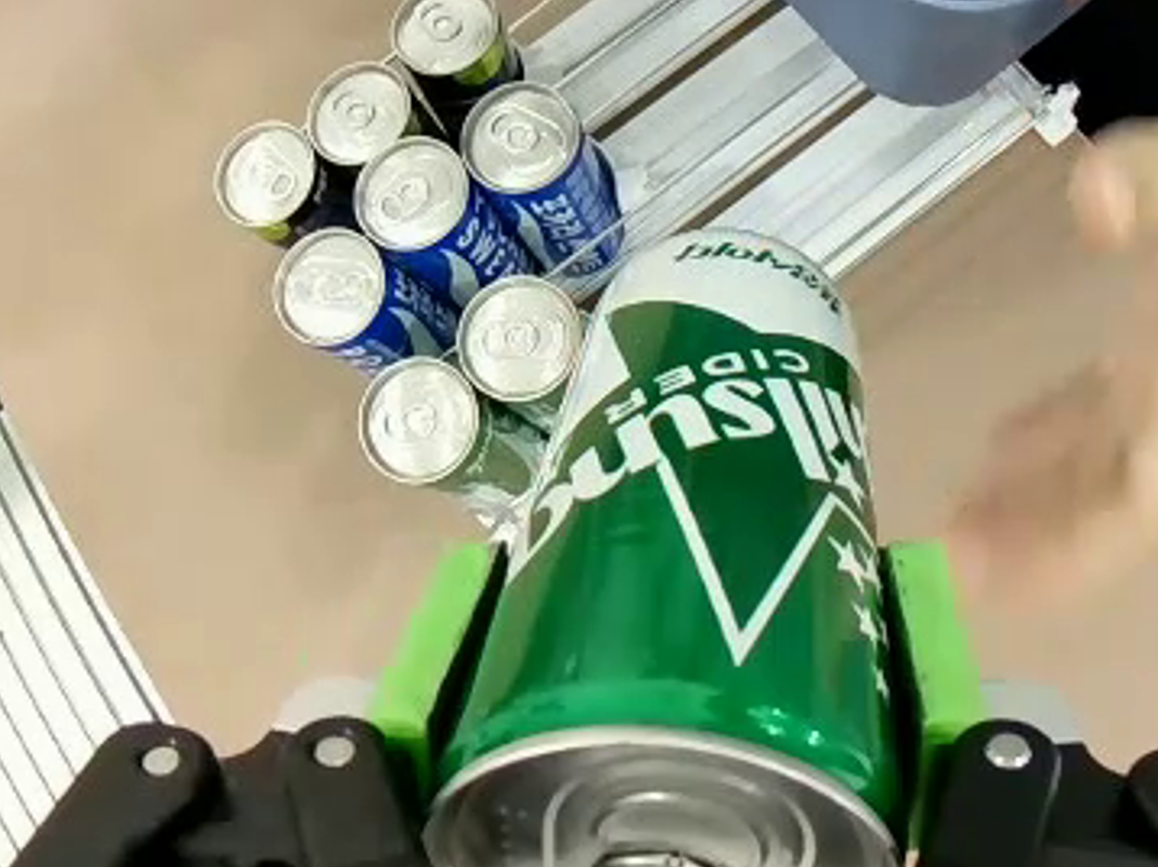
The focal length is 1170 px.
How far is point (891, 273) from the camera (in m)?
0.598
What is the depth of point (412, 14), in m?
0.536
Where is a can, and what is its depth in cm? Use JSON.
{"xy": [528, 153], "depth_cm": 49.1}
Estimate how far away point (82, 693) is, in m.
0.728
